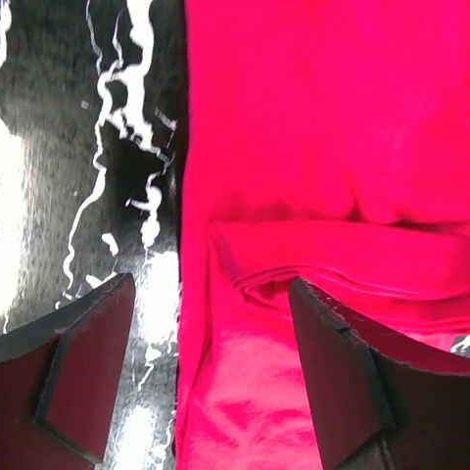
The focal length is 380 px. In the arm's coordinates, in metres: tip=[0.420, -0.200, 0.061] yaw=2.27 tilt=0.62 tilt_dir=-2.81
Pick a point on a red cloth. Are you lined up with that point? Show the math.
Red cloth: pixel (357, 126)
Where the gripper would land if lowered straight down: (195, 259)
Offset right in the picture ≈ 0.079 m
Offset up in the picture ≈ 0.061 m
Picture right, in the arm's axes = (cos(yaw), sin(yaw)) = (cos(2.27), sin(2.27)) = (-0.644, 0.765)
Picture up, in the arm's axes = (-sin(yaw), cos(yaw)) = (-0.765, -0.644)
Move = offset right * picture right + offset up * picture up = 0.079 * (-0.644, 0.765) + 0.061 * (-0.765, -0.644) = (-0.098, 0.021) m
Target = tip + move = (0.420, -0.200) + (-0.098, 0.021) = (0.322, -0.179) m
Length of the move = sqrt((-0.098)^2 + 0.021^2) = 0.100 m
Lined up (within 0.02 m)? 0.100 >= 0.02, so no
